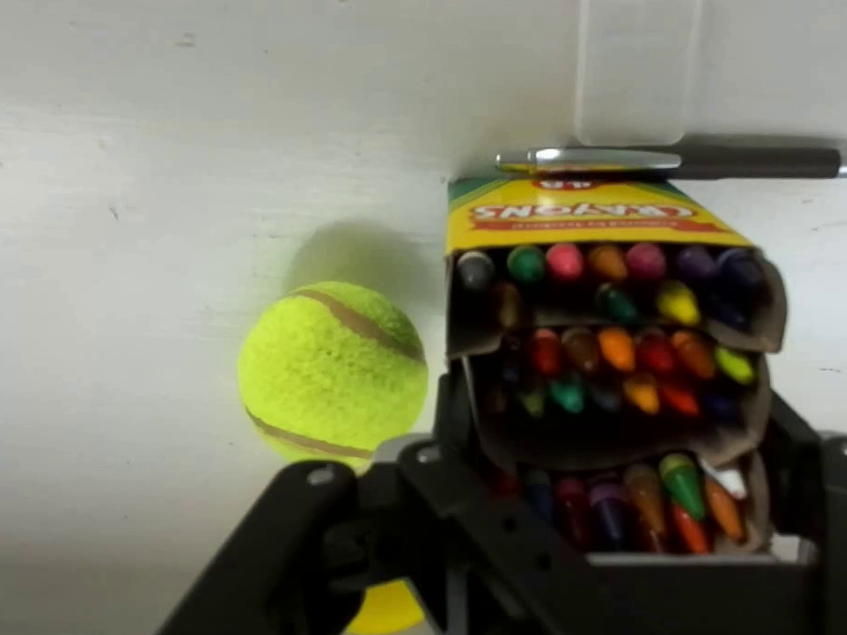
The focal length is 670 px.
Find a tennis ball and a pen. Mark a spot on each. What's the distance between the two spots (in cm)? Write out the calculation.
Tennis ball: pixel (334, 375), depth ≈ 20.1 cm
Pen: pixel (756, 163), depth ≈ 21.7 cm
Difference in the image plane ≈ 14.9 cm
Depth difference = 21.7 − 20.1 = 1.6 cm
Distance = √(difference in the image plane² + depth difference²) = √(14.9² + 1.6²) = 15.0 cm
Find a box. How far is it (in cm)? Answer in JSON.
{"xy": [591, 209], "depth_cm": 18.2}
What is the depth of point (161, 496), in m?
0.295
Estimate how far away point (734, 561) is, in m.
0.097
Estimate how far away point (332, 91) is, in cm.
21.2
